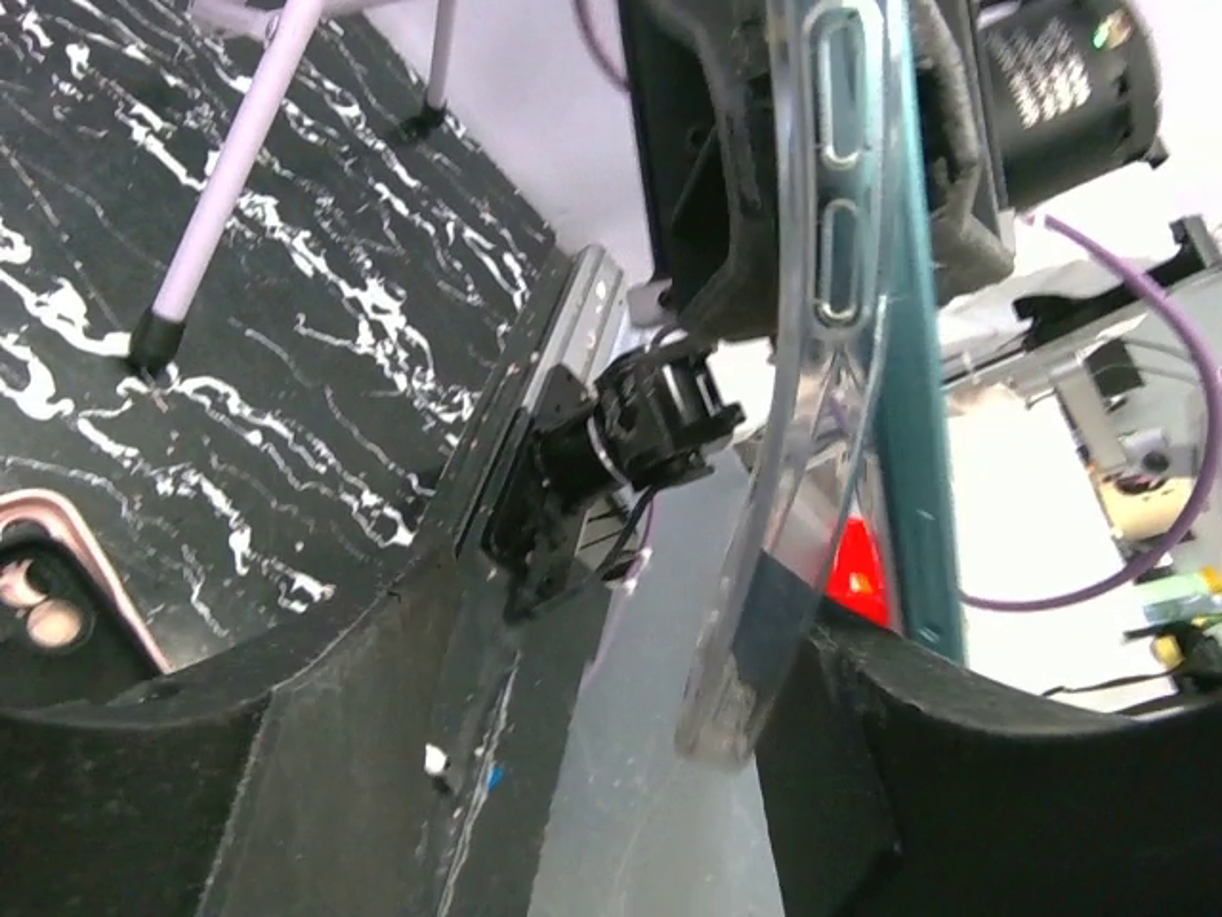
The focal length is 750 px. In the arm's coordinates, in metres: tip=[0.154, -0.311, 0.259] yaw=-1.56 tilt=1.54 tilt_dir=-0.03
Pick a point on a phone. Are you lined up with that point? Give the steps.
Phone: pixel (79, 640)
Going straight down, the gripper lands at: (122, 773)
Gap right in the picture ~ -0.036 m
Gap up in the picture ~ 0.038 m
Picture right, in the arm's axes = (cos(yaw), sin(yaw)) = (cos(-1.56), sin(-1.56)) = (0.011, -1.000)
Picture up, in the arm's axes = (-sin(yaw), cos(yaw)) = (1.000, 0.011)
Move = gap right * picture right + gap up * picture up = -0.036 * (0.011, -1.000) + 0.038 * (1.000, 0.011) = (0.038, 0.036) m
New position = tip + move = (0.154, -0.311) + (0.038, 0.036) = (0.192, -0.275) m
Distance to move = sqrt(0.038**2 + 0.036**2) = 0.052 m
Lined up (within 0.02 m)? 0.052 >= 0.02, so no
